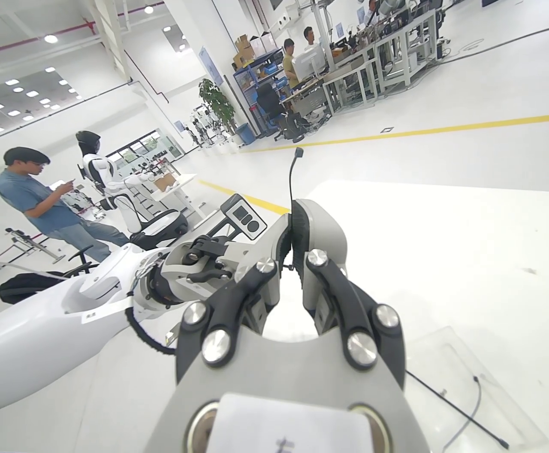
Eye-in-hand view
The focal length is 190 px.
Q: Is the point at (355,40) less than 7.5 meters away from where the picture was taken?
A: yes
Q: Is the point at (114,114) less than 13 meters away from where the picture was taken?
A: yes
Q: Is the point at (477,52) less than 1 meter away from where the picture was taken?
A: no
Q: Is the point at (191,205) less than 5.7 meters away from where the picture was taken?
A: yes
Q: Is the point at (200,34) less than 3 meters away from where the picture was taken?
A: no
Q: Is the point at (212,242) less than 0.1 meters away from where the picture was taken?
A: no
